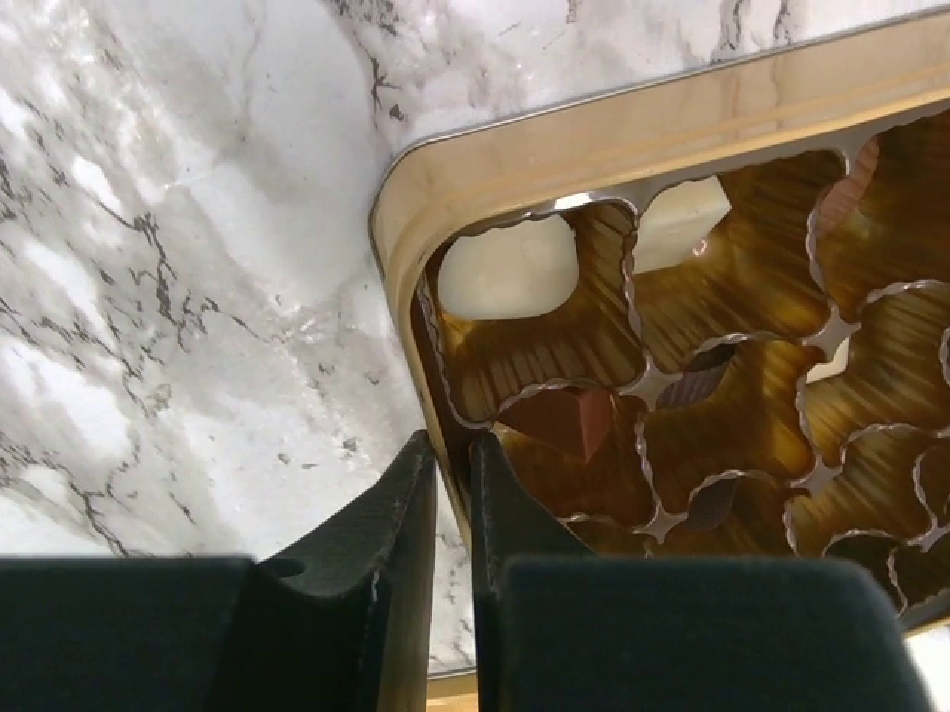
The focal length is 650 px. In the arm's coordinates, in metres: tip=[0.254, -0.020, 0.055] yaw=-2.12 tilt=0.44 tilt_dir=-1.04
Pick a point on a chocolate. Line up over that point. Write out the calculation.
Chocolate: pixel (506, 267)
Going straight down, the gripper lands at: (427, 357)
Offset right in the image ~ 0.020 m
Offset up in the image ~ 0.030 m
Image right, in the arm's axes = (cos(yaw), sin(yaw)) = (cos(-2.12), sin(-2.12)) = (-0.522, -0.853)
Image up, in the arm's axes = (-sin(yaw), cos(yaw)) = (0.853, -0.522)
Move = offset right * image right + offset up * image up = 0.020 * (-0.522, -0.853) + 0.030 * (0.853, -0.522) = (0.015, -0.033) m
New position = tip + move = (0.254, -0.020) + (0.015, -0.033) = (0.269, -0.053) m
Distance to move = sqrt(0.015**2 + (-0.033)**2) = 0.036 m
Lined up before the move (within 0.02 m)? 0.036 >= 0.02, so no
